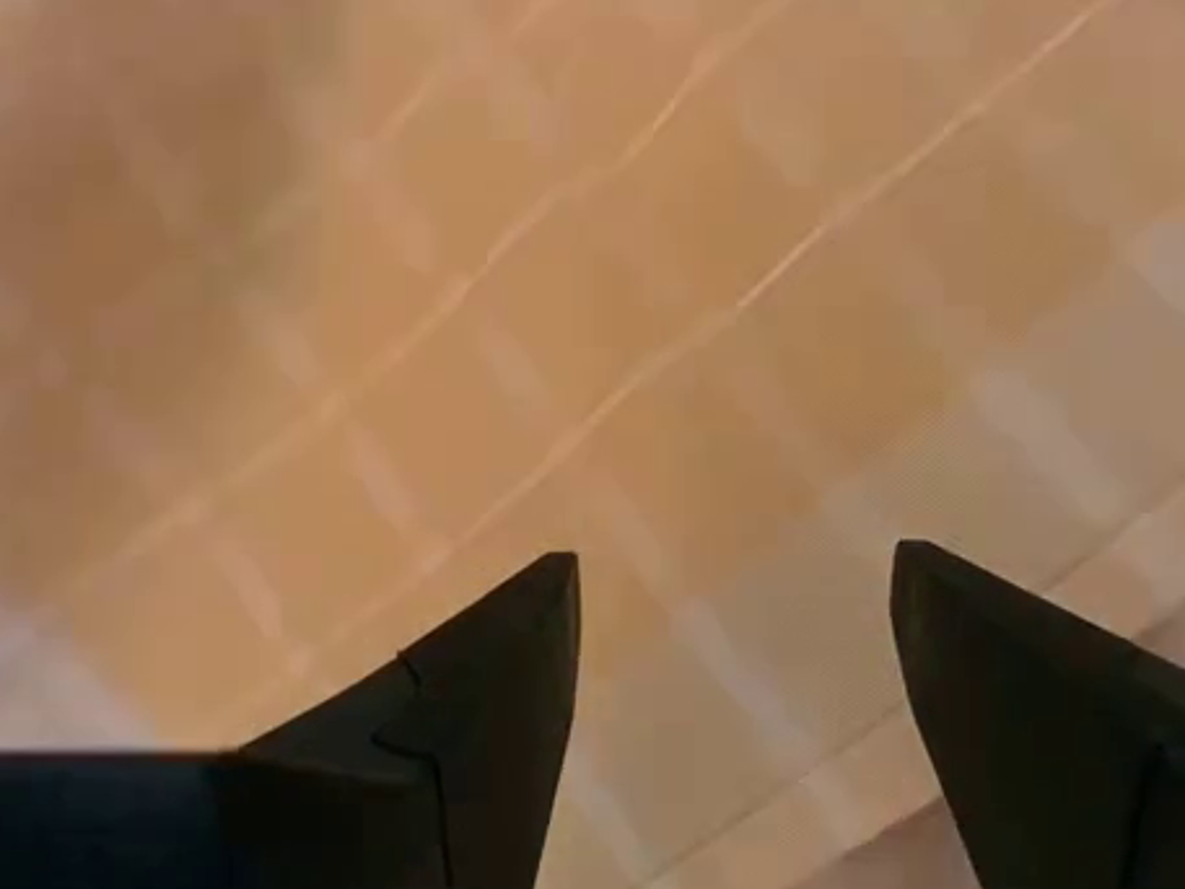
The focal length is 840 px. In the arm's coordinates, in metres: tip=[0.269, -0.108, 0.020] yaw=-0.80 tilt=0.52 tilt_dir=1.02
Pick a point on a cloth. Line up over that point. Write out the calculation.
Cloth: at (719, 276)
Where the gripper would land: (748, 593)
Offset right in the image ≈ -0.004 m
Offset up in the image ≈ 0.055 m
Image right, in the arm's axes = (cos(yaw), sin(yaw)) = (cos(-0.80), sin(-0.80)) = (0.697, -0.717)
Image up, in the arm's axes = (-sin(yaw), cos(yaw)) = (0.717, 0.697)
Move = offset right × image right + offset up × image up = -0.004 × (0.697, -0.717) + 0.055 × (0.717, 0.697) = (0.037, 0.041) m
New position = tip + move = (0.269, -0.108) + (0.037, 0.041) = (0.306, -0.067) m
Length of the move = √(0.037² + 0.041²) = 0.055 m
Already lined up (within 0.02 m)? 0.055 ≥ 0.02, so no
